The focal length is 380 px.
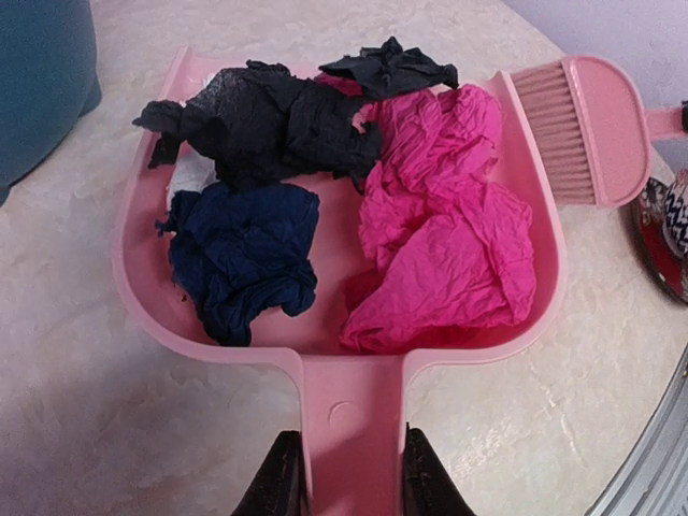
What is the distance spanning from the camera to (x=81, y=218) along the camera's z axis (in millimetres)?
215

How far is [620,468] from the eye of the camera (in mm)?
204

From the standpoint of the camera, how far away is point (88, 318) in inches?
7.50

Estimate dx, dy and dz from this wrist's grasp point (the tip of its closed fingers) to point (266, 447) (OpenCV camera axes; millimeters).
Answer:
(-43, 50, 88)

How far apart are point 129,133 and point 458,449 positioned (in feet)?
1.042

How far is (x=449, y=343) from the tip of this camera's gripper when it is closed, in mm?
40

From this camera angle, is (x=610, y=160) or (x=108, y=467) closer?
(x=108, y=467)

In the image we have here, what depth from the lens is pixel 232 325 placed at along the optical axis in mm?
101

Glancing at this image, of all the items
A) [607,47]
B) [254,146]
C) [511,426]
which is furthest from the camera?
[607,47]

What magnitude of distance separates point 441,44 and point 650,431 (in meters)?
0.441

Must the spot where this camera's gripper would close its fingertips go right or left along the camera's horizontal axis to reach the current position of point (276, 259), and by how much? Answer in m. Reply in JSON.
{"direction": "left", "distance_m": 0.020}

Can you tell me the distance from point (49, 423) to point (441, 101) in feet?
0.836

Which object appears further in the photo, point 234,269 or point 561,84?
point 561,84

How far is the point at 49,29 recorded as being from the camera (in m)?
0.151

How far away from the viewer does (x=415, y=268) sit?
100 mm

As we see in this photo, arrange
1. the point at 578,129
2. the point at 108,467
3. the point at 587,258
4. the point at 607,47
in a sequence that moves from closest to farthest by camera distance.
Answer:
the point at 108,467 → the point at 578,129 → the point at 587,258 → the point at 607,47

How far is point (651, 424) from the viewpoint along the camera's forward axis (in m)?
0.223

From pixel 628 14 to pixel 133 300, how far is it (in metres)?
0.676

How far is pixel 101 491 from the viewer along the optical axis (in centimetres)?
15.1

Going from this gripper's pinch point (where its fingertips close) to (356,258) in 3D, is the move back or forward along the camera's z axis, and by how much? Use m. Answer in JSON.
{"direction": "forward", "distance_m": 0.029}

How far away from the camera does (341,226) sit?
0.413 ft

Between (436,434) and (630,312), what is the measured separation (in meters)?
0.214

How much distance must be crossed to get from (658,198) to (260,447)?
0.466 meters

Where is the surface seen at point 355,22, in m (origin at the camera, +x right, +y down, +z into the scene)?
(0.011, -0.262, 0.365)

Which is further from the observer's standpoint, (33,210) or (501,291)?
(33,210)

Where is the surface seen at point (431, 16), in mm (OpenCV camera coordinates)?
(110, -307, 407)

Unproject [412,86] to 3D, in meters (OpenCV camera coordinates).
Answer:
(0.022, -0.056, 0.113)
